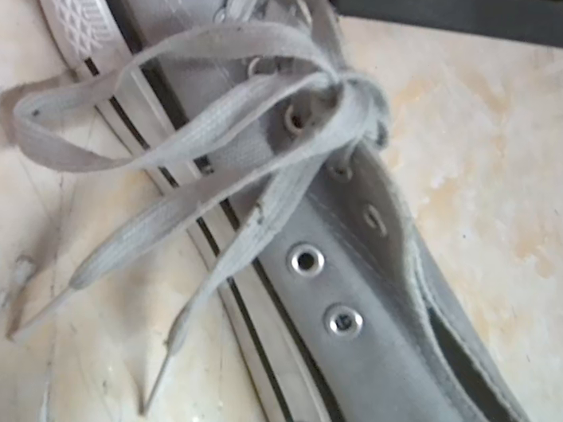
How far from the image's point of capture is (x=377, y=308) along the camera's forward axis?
147 millimetres

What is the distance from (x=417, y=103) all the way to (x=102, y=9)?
0.665 feet

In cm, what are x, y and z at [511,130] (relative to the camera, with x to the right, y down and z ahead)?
(14.5, -5.1, 38.2)

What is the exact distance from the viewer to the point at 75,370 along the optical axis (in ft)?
0.431

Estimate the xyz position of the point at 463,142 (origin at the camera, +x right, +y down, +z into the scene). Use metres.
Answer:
(0.098, -0.037, 0.325)

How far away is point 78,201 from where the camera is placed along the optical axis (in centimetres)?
14.0

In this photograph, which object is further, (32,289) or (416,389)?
(416,389)

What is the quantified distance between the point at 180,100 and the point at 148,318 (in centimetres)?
5.8

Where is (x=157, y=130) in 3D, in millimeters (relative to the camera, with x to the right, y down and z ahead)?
(-35, -21, 144)

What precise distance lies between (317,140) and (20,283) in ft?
0.259

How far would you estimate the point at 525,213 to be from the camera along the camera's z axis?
0.360 m

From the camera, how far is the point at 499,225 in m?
0.331

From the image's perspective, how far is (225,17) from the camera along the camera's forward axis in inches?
5.61

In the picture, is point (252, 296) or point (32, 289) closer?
point (32, 289)

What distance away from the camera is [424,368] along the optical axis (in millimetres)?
153

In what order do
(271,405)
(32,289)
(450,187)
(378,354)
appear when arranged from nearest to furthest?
(32,289), (378,354), (271,405), (450,187)

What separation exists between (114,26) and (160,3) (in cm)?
1.4

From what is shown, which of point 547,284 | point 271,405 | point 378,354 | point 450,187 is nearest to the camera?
point 378,354

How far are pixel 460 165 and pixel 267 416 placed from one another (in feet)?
0.629

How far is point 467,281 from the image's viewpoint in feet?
0.940

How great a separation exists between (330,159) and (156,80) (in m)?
0.049

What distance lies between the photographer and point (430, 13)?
0.141m
